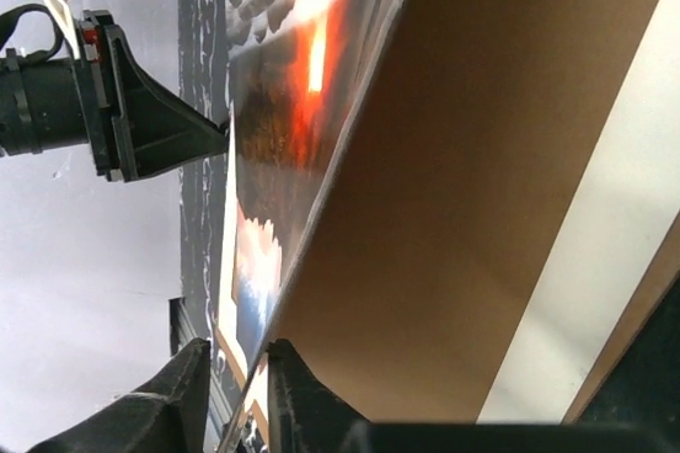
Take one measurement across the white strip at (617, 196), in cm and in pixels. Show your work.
True size ~ 2.3 cm
Edge pixels: (582, 179), (670, 223)
Size in the image = sqrt((670 - 582)**2 + (223 - 179)**2) = 98 px
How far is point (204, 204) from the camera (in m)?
0.494
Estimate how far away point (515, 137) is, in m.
0.156
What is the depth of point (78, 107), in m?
0.343
